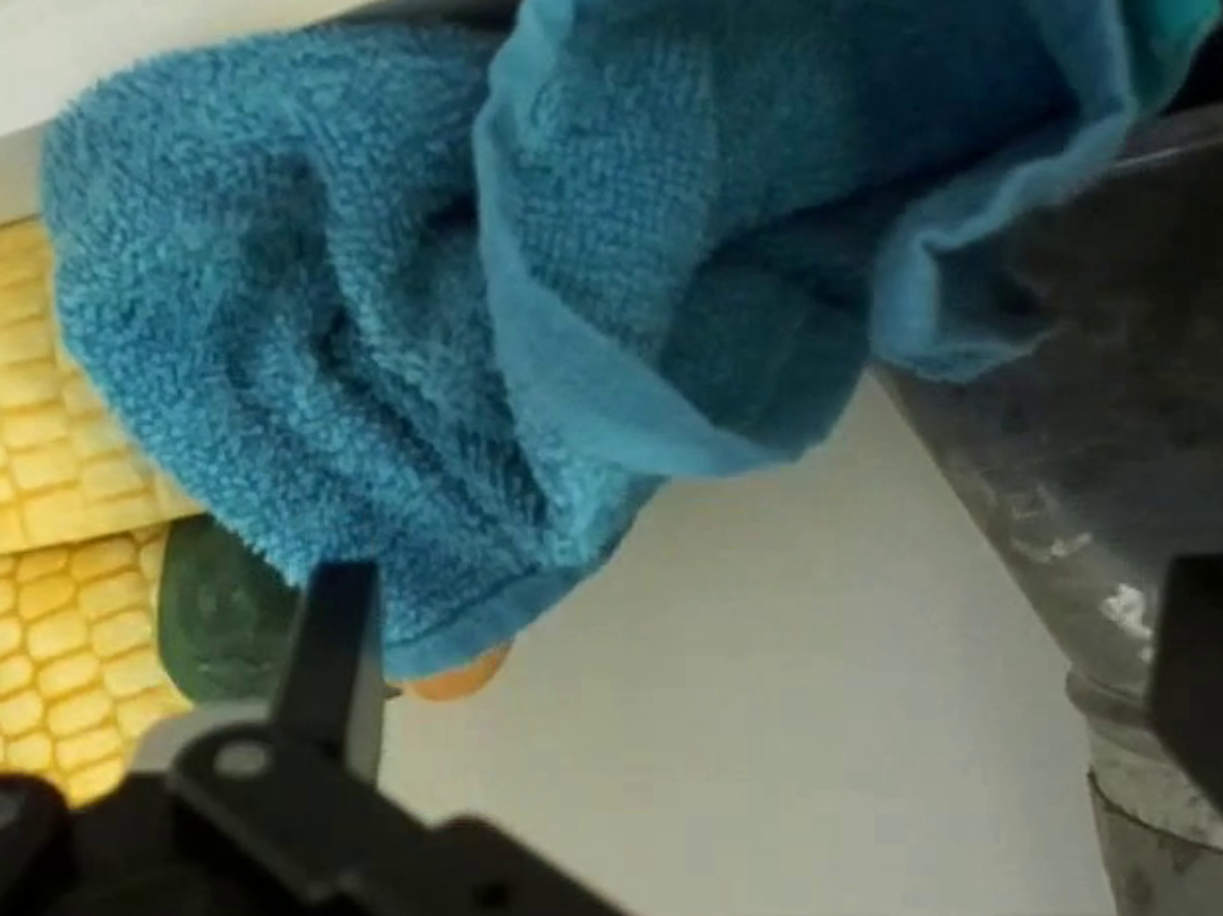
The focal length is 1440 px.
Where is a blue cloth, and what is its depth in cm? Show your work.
Position in the image: (491, 278)
Edges: (117, 412), (1110, 154)
Apparent span = sqrt((1110 - 117)^2 + (412 - 154)^2) = 1026 px
True span ≈ 14.9 cm
Distance = focal length * true span / apparent span = 1440 * 14.9 / 1026 = 20.9 cm
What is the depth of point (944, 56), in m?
0.201
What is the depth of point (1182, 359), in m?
0.303
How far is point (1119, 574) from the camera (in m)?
0.305
